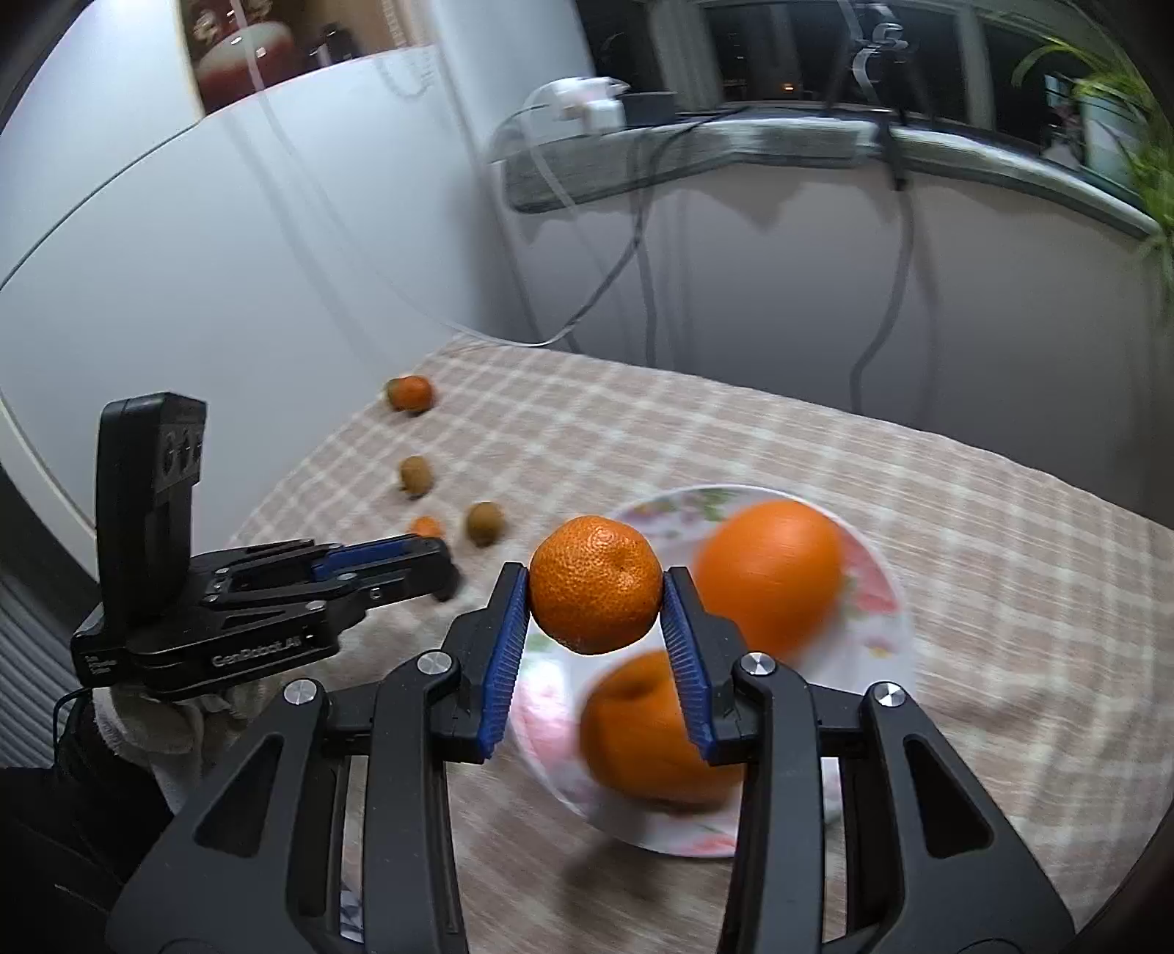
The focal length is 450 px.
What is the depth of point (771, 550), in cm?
15.9
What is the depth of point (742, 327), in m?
0.460
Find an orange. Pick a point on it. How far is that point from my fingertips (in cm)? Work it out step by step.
Where the fingertips would meet: at (594, 588), depth ≈ 12.9 cm
Orange: at (593, 574), depth ≈ 11.1 cm
Ahead = object depth − fingertip depth = 11.1 − 12.9 = -1.8 cm
Right of the fingertips ≈ 0.0 cm
Down from the fingertips ≈ -0.9 cm
Straight-line distance = √(ahead² + right² + down²) = √((-1.8)² + 0.0² + (-0.9)²) = 2.0 cm
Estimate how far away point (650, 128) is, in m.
0.350
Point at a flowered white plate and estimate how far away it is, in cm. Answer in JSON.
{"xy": [866, 643], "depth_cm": 15.9}
